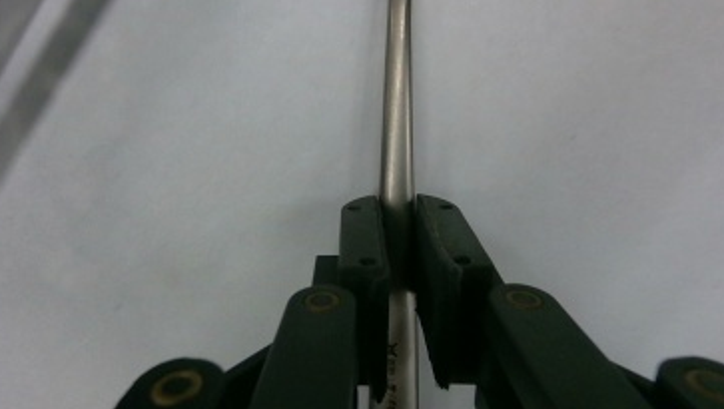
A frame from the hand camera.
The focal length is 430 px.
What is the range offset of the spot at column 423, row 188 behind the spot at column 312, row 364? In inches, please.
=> 1.9 inches
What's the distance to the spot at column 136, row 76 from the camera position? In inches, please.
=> 4.2 inches
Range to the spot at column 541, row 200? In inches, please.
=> 4.5 inches
